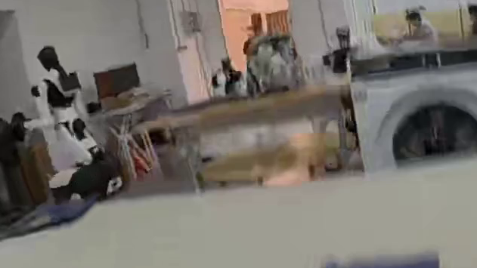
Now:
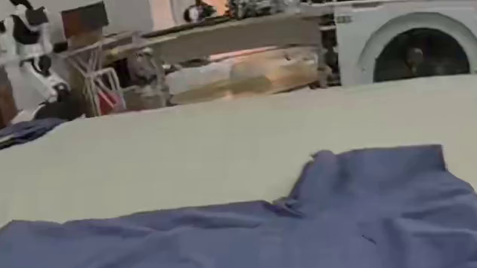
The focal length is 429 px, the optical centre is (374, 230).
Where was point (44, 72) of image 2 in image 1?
[78, 135]
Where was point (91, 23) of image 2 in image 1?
[122, 84]
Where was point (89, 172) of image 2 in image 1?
[123, 265]
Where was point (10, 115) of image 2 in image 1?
[47, 174]
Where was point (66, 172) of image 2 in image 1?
[101, 263]
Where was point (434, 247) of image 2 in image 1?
out of view
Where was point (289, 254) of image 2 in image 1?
out of view
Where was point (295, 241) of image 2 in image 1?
out of view
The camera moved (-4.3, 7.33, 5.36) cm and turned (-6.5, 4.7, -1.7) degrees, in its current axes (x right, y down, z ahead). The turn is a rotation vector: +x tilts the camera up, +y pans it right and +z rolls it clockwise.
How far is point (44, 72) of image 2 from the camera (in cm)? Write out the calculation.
Same point in image 1: (78, 135)
Lens distortion: too large to triangulate
Depth by eye ≈ 292.0 cm
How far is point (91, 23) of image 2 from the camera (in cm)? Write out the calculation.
Same point in image 1: (122, 84)
Lens distortion: too large to triangulate
Depth by eye ≈ 427.5 cm
